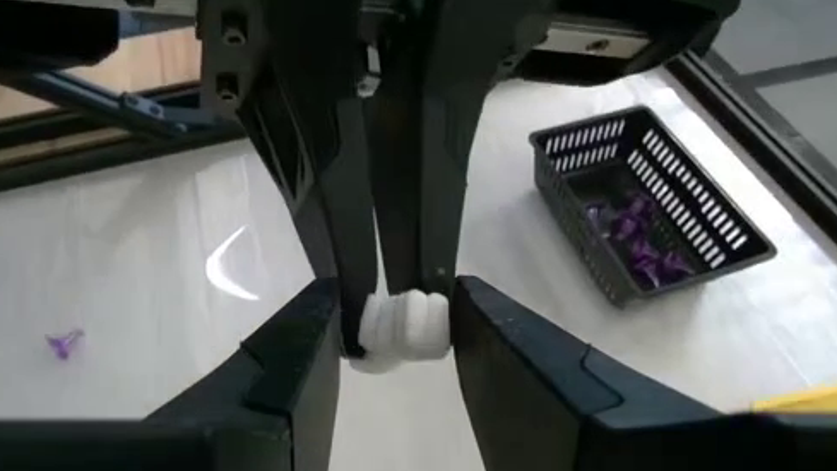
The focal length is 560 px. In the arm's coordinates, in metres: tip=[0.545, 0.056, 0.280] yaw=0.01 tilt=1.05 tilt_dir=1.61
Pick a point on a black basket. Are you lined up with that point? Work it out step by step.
Black basket: pixel (642, 206)
Spot straight below the gripper: (407, 308)
Offset right in the picture ~ 0.214 m
Offset up in the picture ~ 0.240 m
Picture right, in the arm's axes = (cos(yaw), sin(yaw)) = (cos(0.01), sin(0.01)) = (1.000, 0.010)
Picture up, in the arm's axes = (-sin(yaw), cos(yaw)) = (-0.010, 1.000)
Move = offset right * picture right + offset up * picture up = 0.214 * (1.000, 0.010) + 0.240 * (-0.010, 1.000) = (0.212, 0.242) m
Goal = tip + move = (0.545, 0.056) + (0.212, 0.242) = (0.757, 0.298) m
Length of the move = sqrt(0.212**2 + 0.242**2) = 0.322 m
Lined up (within 0.02 m)? 0.322 >= 0.02, so no
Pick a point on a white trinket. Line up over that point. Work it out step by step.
White trinket: pixel (403, 327)
Spot straight below the gripper: (407, 308)
Offset right in the picture ~ -0.001 m
Offset up in the picture ~ -0.006 m
Picture right, in the arm's axes = (cos(yaw), sin(yaw)) = (cos(0.01), sin(0.01)) = (1.000, 0.010)
Picture up, in the arm's axes = (-sin(yaw), cos(yaw)) = (-0.010, 1.000)
Move = offset right * picture right + offset up * picture up = -0.001 * (1.000, 0.010) + (-0.006) * (-0.010, 1.000) = (-0.001, -0.006) m
Goal = tip + move = (0.545, 0.056) + (-0.001, -0.006) = (0.544, 0.050) m
Length of the move = sqrt((-0.001)**2 + (-0.006)**2) = 0.006 m
Lined up already (within 0.02 m)? 0.006 < 0.02, so yes
